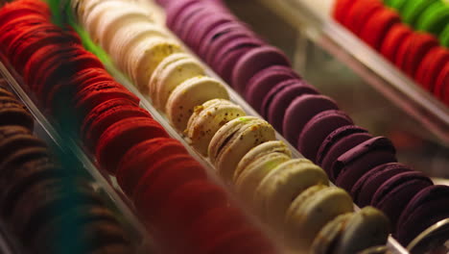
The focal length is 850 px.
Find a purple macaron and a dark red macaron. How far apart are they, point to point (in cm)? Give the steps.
Purple macaron: pixel (362, 161), depth: about 54.9 cm
Dark red macaron: pixel (125, 139), depth: about 54.0 cm
Difference in the image plane: about 15.3 cm
Depth difference = 54.9 - 54.0 = 0.9 cm
Distance = sqrt(difference in the image plane^2 + depth difference^2) = sqrt(15.3^2 + 0.9^2) = 15.3 cm
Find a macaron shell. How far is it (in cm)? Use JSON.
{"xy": [286, 188], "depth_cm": 50.6}
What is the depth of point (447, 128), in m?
0.64
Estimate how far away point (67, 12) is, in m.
0.64
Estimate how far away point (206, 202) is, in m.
0.49
